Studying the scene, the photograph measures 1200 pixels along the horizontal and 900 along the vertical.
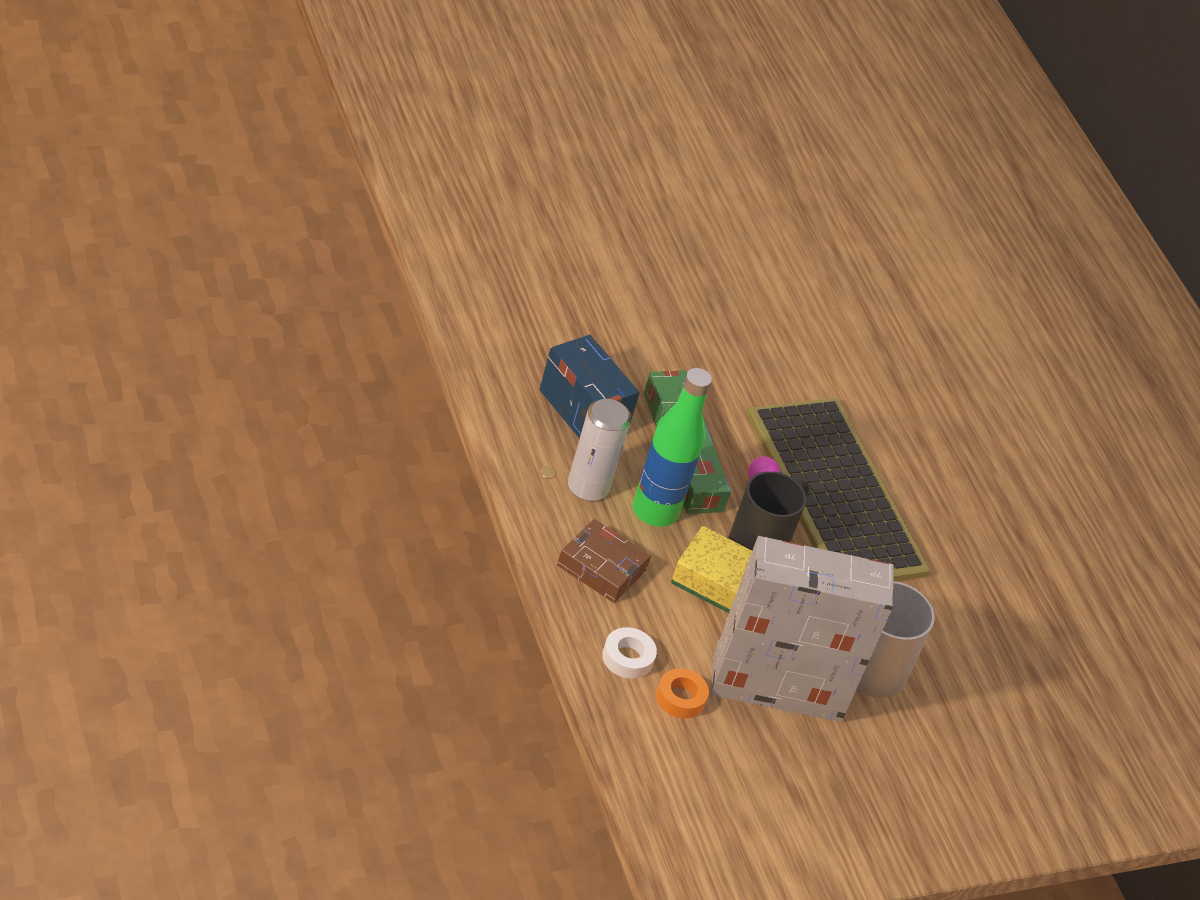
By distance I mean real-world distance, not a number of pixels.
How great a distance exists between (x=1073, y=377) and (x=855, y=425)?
1.168 ft

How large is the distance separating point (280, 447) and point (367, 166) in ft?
2.948

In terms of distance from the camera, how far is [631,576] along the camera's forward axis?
2.979 m

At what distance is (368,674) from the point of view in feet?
12.872

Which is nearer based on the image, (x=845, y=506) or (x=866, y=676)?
(x=866, y=676)

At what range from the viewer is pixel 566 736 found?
154.30 inches

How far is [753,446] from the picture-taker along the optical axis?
3.211 meters

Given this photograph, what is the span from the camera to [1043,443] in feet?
10.916

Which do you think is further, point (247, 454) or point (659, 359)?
point (247, 454)

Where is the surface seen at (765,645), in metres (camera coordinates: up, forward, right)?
(-0.221, 2.841, 0.187)

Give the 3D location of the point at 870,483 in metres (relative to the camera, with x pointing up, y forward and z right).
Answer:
(-0.042, 3.183, 0.343)

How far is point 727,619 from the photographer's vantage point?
290.6 cm

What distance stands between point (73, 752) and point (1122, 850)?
63.33 inches

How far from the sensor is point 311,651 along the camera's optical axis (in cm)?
393.2

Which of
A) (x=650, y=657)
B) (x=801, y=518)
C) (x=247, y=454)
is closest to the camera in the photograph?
(x=650, y=657)

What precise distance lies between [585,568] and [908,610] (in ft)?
1.261

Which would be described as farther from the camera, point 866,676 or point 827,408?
point 827,408

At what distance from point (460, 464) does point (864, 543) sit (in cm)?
129.9

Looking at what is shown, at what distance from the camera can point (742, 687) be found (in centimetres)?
289.6

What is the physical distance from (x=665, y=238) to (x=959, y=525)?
23.49 inches

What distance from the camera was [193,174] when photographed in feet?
15.232

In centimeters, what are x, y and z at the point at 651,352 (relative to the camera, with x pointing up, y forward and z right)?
(12.8, 329.3, 6.8)

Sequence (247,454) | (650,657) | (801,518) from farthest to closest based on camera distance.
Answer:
(247,454)
(801,518)
(650,657)
